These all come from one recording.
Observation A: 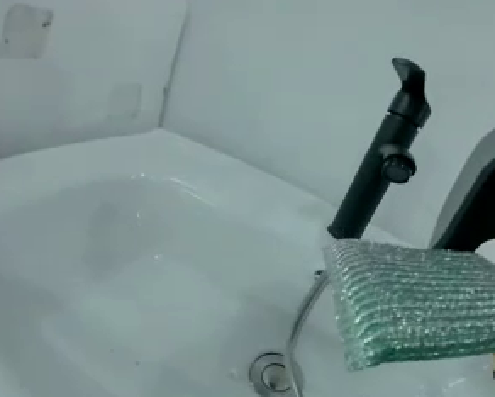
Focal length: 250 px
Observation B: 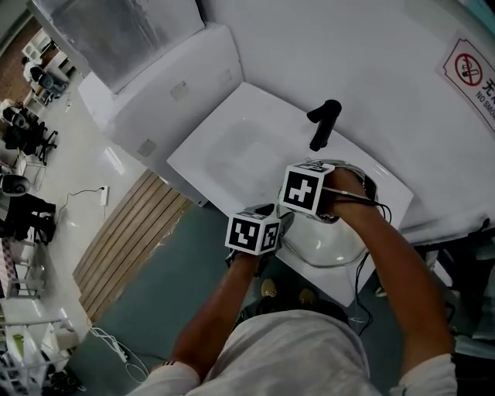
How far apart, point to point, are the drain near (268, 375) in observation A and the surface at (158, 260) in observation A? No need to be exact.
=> About 19cm
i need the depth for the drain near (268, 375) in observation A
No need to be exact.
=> About 22cm
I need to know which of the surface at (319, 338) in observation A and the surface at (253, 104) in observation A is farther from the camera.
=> The surface at (253, 104) in observation A
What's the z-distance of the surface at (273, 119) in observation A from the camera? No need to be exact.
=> About 42cm
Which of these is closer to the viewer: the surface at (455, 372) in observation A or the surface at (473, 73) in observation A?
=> The surface at (455, 372) in observation A
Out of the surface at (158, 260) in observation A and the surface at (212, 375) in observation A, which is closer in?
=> The surface at (212, 375) in observation A
